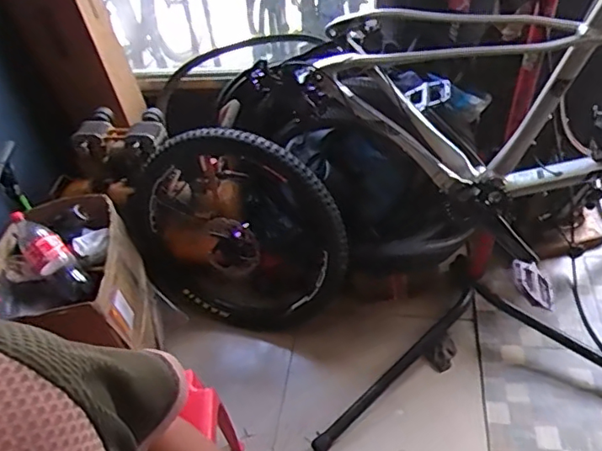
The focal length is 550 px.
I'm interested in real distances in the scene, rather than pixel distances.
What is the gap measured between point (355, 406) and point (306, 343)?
0.905ft

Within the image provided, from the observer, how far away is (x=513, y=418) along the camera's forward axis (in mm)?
1503

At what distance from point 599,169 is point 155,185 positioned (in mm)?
1156

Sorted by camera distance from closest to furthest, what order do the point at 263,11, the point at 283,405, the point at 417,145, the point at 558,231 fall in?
1. the point at 417,145
2. the point at 283,405
3. the point at 558,231
4. the point at 263,11

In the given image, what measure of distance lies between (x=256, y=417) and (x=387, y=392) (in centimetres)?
38.1

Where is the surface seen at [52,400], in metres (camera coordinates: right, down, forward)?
(-0.093, 0.066, 0.216)

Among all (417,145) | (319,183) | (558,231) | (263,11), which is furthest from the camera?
(263,11)

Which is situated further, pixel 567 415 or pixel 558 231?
pixel 558 231

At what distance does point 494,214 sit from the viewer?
1.087 m

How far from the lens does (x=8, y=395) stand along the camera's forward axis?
208 mm

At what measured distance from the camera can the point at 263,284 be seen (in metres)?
1.880

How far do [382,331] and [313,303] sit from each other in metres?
0.231

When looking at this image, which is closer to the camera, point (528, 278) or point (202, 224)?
point (528, 278)

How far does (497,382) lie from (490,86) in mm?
861

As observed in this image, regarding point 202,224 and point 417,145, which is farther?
point 202,224

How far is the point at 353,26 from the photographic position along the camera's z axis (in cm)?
99.4

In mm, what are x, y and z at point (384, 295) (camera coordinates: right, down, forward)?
(264, 222, 1739)

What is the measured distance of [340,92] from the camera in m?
0.930

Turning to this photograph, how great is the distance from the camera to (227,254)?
1.667 metres

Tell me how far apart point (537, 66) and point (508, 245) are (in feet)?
1.265

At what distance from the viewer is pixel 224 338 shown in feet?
5.928

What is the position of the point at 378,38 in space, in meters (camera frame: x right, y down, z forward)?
(0.143, -0.346, 1.016)

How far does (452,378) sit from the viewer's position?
5.271ft
